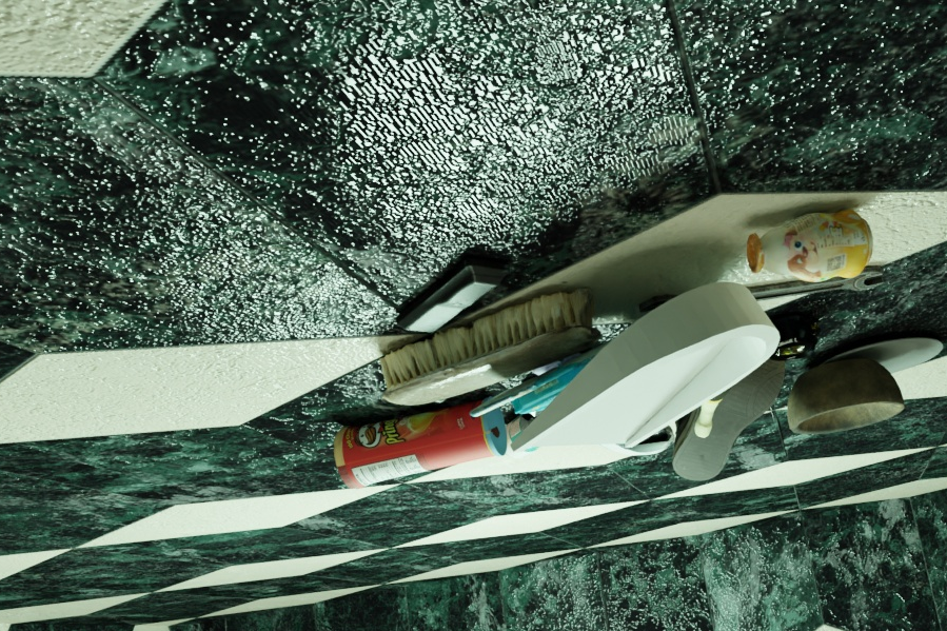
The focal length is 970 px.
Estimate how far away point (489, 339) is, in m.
1.00
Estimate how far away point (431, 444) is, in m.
1.25
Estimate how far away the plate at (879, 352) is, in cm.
136.6
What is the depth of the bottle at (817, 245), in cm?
88.2
